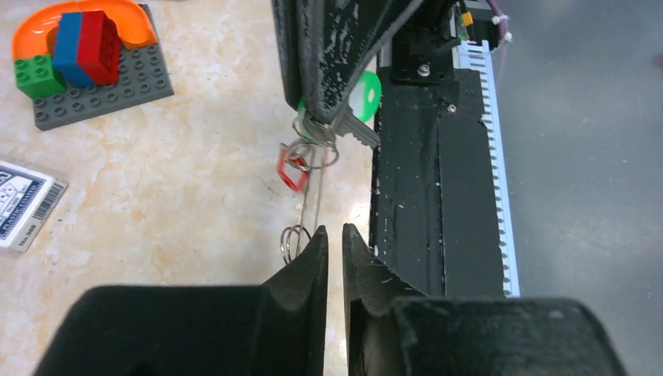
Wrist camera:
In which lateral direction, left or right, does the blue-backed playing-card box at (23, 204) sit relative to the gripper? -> left
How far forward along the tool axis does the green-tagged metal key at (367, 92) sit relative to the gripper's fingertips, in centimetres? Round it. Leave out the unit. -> 4
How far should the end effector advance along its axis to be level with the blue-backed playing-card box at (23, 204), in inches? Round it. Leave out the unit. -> 3
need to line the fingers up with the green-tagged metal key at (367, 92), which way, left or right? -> right
